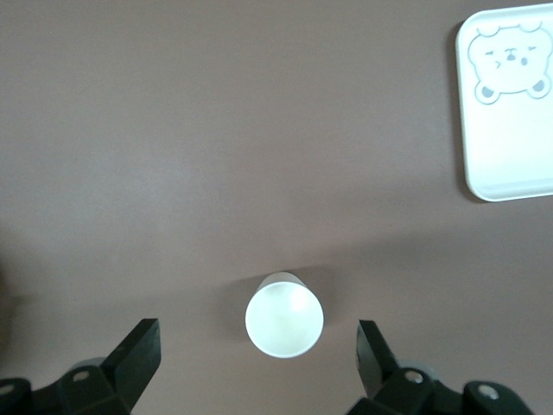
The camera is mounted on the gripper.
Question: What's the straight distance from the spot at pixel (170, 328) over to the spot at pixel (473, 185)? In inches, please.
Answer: About 16.0 inches, straight-line.

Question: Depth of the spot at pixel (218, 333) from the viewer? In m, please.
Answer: 0.415 meters.

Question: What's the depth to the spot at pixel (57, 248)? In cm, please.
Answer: 40.4 centimeters from the camera.

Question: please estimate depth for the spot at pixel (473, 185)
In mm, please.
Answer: Approximately 396 millimeters.

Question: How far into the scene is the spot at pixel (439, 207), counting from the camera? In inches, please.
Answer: About 16.1 inches from the camera.

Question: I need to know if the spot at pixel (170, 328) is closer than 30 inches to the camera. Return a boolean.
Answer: true

